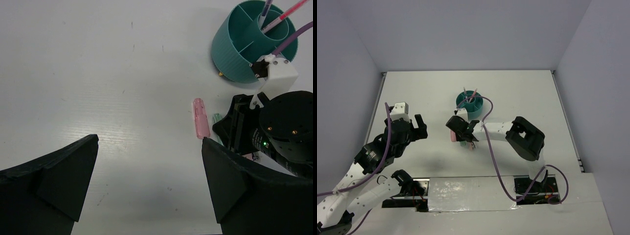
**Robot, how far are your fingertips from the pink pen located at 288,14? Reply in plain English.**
The Euclidean distance from the gripper fingertips to the pink pen located at 288,14 is 13.6 inches.

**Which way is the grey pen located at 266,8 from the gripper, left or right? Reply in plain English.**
Compared with the jaws, the grey pen located at 266,8 is off to the right.

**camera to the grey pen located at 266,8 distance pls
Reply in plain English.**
The grey pen located at 266,8 has a depth from the camera of 12.6 inches.

